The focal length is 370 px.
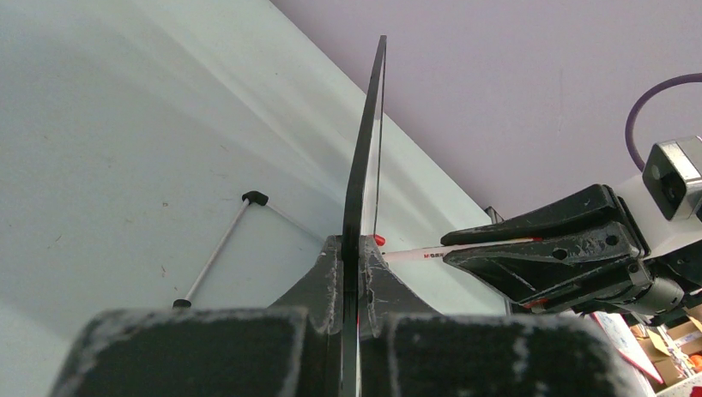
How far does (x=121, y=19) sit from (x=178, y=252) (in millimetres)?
288

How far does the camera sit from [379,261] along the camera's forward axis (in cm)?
11.1

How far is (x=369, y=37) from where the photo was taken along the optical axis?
777mm

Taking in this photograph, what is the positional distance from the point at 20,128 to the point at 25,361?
15.8cm

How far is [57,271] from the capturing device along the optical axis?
21.3 cm

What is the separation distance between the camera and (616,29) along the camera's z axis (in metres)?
0.664

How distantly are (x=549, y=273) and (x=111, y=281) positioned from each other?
301mm

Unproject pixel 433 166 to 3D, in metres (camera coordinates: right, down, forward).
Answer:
(0.183, -0.070, 0.810)

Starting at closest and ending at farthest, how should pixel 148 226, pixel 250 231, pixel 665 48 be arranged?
1. pixel 148 226
2. pixel 250 231
3. pixel 665 48

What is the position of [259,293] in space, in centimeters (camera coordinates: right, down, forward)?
(-7.3, 7.6, 29.7)

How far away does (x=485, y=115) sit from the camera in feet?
2.614

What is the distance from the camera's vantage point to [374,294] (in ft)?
0.279

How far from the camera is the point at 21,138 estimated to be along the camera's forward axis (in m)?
0.246

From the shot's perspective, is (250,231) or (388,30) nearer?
(250,231)

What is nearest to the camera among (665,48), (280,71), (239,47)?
(239,47)

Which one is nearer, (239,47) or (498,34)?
(239,47)

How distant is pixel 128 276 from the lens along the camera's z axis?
237 millimetres

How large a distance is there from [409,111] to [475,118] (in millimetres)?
144

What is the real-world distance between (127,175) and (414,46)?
64.3 centimetres

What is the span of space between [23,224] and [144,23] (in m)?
0.296

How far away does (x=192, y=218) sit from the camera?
0.298 metres

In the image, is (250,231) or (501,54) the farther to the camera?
(501,54)

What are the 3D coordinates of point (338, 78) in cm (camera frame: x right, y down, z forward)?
(-2.5, -24.3, 74.5)
